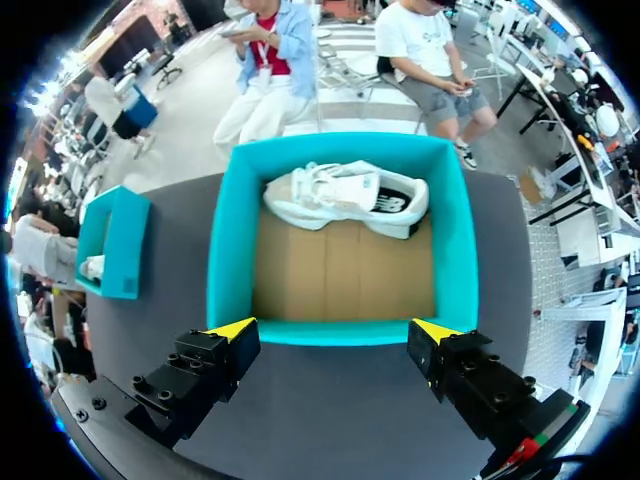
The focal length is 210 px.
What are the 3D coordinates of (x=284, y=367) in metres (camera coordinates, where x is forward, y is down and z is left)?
(0.355, 0.238, 0.098)

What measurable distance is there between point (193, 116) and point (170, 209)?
6.376ft

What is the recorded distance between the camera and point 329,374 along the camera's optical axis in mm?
350

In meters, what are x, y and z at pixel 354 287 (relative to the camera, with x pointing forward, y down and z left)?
(0.378, 0.076, -0.036)

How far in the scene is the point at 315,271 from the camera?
1.270ft

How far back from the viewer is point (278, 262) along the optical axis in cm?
39.4

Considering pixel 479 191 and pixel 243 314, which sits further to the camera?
pixel 479 191

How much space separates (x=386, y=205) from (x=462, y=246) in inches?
5.78

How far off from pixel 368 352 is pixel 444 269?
0.206 m

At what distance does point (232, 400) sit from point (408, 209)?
53.0 centimetres

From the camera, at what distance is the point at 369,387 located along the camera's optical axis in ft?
1.116

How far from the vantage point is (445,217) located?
0.328m

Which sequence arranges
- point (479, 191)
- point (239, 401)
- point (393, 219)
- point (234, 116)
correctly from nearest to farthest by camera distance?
point (393, 219), point (239, 401), point (479, 191), point (234, 116)

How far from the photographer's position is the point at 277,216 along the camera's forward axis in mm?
413

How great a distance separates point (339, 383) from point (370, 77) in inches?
84.59

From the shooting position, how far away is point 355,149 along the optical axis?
1.080ft

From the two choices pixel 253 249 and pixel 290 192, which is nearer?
pixel 290 192

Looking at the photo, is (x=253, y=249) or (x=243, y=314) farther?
(x=253, y=249)

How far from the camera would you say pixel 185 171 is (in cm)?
135.5

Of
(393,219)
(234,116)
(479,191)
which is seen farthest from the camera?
(234,116)

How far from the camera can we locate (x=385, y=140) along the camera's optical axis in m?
0.301

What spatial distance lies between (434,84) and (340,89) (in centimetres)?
102.3

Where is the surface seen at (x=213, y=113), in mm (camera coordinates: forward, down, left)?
(1491, -1284, 1172)
